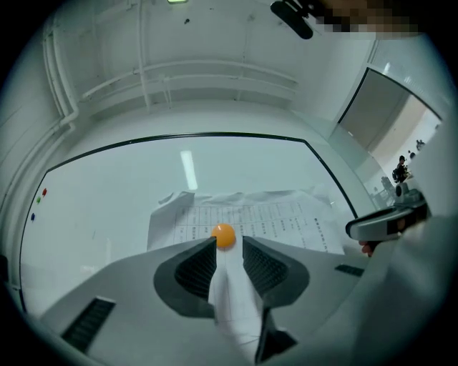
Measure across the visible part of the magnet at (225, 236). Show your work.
Real size ≈ 3.3 cm
Edge pixels: (218, 224), (231, 247)
Apparent size = √((231 − 218)² + (247 − 224)²) = 26 px
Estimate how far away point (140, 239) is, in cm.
11.1
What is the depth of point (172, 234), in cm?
12.3
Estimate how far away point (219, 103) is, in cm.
137.0
